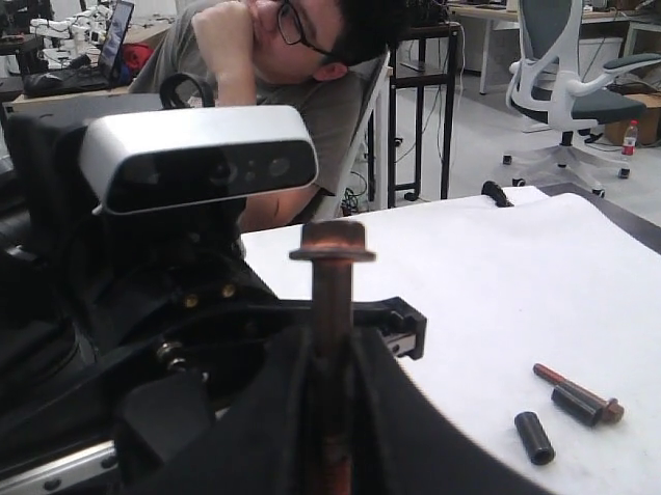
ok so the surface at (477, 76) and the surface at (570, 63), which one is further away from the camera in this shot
The surface at (477, 76)
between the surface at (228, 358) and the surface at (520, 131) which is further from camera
The surface at (520, 131)
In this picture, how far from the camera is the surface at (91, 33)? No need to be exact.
~2.2 metres
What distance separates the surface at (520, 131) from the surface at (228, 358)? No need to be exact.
~3.7 metres
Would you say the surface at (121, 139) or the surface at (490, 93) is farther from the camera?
The surface at (490, 93)
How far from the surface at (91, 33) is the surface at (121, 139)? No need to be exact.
~2.4 metres
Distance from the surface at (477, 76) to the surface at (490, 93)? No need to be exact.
~0.5 metres
